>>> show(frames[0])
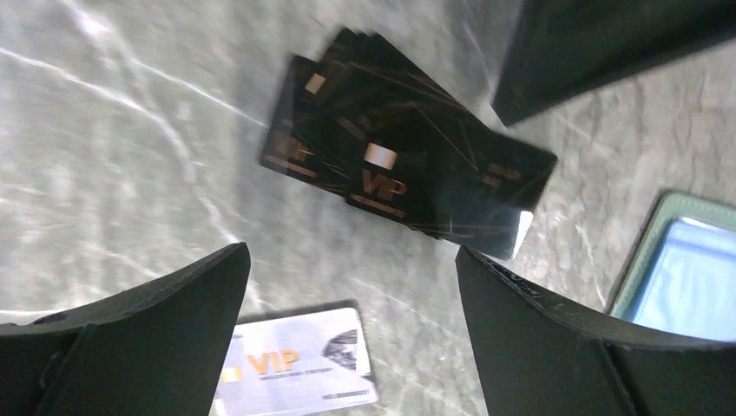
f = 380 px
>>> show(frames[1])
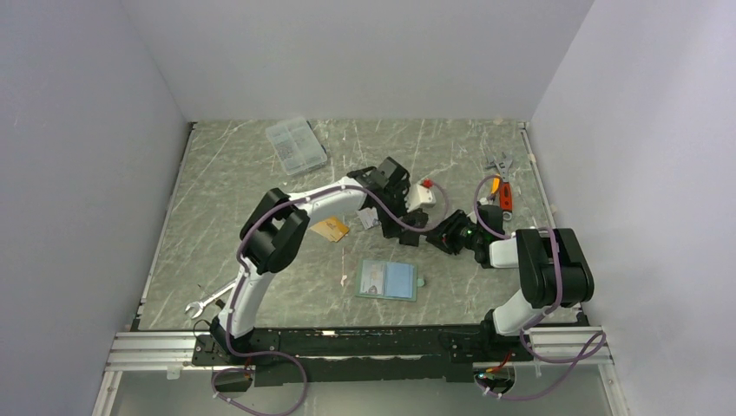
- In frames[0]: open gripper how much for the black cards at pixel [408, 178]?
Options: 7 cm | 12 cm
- 7 cm
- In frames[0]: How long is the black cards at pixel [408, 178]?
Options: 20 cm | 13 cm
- 13 cm
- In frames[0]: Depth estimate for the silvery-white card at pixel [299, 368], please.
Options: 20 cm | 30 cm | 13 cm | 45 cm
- 20 cm
